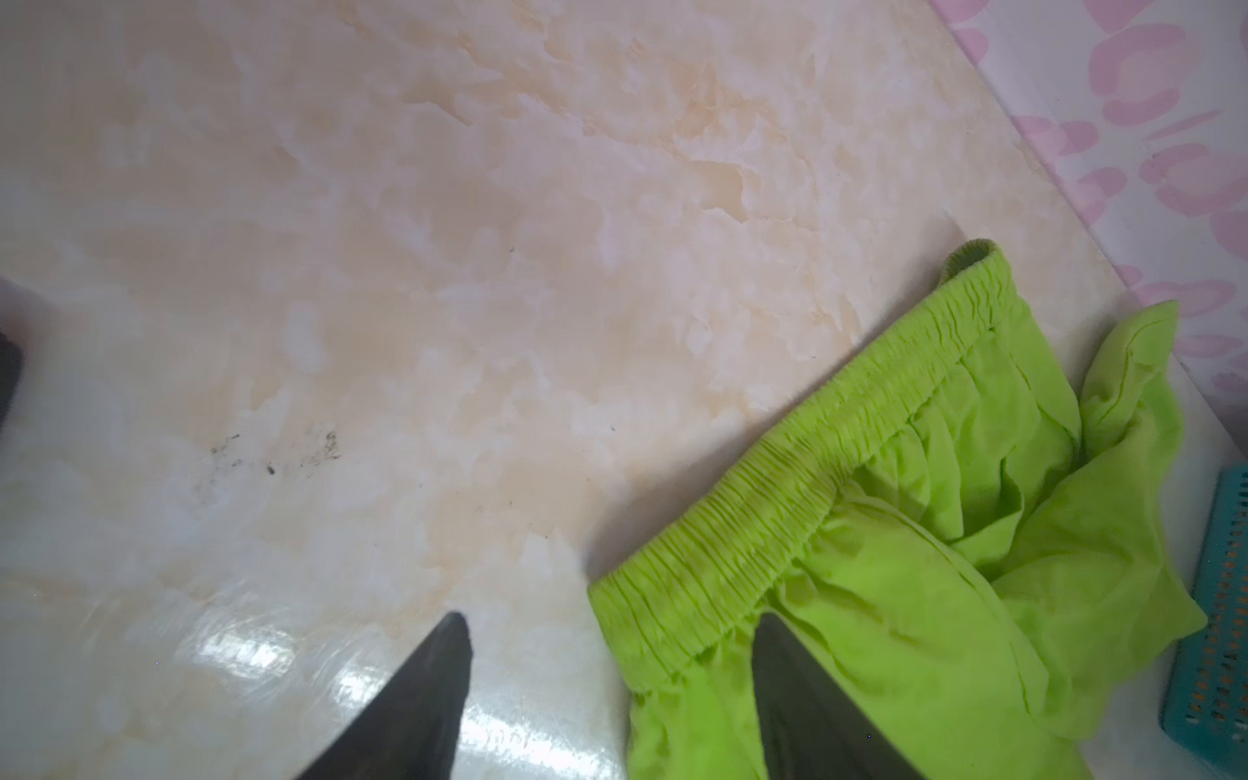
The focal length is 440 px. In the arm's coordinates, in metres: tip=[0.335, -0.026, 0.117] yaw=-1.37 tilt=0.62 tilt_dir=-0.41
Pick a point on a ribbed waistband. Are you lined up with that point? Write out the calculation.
Ribbed waistband: at (682, 591)
Going straight down, the gripper lands at: (511, 519)
Gap right in the image: about 0.071 m
Gap up in the image: about -0.031 m
Image right, in the arm's axes = (cos(yaw), sin(yaw)) = (cos(-1.37), sin(-1.37)) = (0.199, -0.980)
Image up, in the arm's axes = (-sin(yaw), cos(yaw)) = (0.980, 0.199)
Move = gap right * image right + gap up * image up = 0.071 * (0.199, -0.980) + (-0.031) * (0.980, 0.199) = (-0.016, -0.076) m
Goal = tip + move = (0.335, -0.026) + (-0.016, -0.076) = (0.319, -0.102) m
Length of the move = sqrt((-0.016)^2 + (-0.076)^2) = 0.078 m
Lined up (within 0.02 m)? 0.078 >= 0.02, so no
